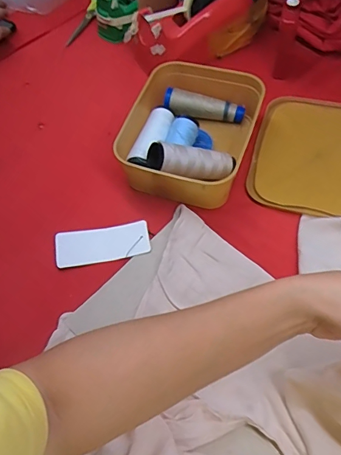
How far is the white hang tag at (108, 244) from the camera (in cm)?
53.3
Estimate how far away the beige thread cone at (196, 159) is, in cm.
52.7
